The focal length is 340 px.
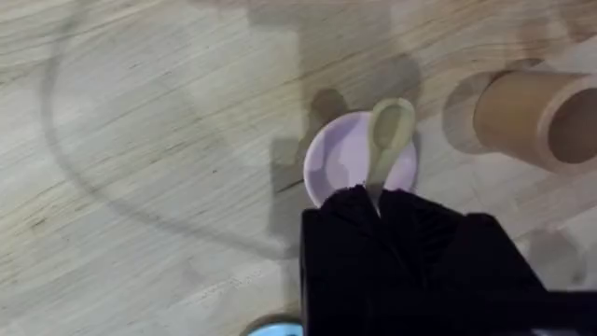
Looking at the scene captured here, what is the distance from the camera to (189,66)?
209 millimetres

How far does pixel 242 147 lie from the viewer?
22.9cm

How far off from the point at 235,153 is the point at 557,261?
292mm

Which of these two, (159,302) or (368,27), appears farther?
(159,302)

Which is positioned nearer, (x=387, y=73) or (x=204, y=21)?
(x=204, y=21)

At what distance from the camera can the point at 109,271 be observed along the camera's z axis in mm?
243

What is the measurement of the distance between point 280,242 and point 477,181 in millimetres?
158

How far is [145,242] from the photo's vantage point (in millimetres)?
240

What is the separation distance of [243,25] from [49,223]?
0.182m

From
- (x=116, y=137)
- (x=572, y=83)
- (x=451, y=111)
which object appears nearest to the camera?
(x=572, y=83)

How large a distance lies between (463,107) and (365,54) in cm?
8.2

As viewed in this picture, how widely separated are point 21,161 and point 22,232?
0.166 ft

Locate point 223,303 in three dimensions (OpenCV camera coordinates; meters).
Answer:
(-0.056, 0.103, 0.264)

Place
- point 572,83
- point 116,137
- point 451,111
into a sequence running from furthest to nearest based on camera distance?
point 451,111
point 116,137
point 572,83

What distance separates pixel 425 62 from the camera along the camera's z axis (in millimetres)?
228

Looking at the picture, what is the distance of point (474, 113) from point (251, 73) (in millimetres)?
160

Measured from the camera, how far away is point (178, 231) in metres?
0.241

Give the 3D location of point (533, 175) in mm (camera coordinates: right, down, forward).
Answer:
(186, 3, 266)

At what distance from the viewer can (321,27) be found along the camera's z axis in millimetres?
212

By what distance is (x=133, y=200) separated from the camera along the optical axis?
230mm

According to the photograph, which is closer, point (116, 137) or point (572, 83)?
point (572, 83)

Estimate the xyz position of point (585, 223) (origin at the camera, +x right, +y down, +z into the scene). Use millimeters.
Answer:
(245, 44, 287)

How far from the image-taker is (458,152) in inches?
9.89
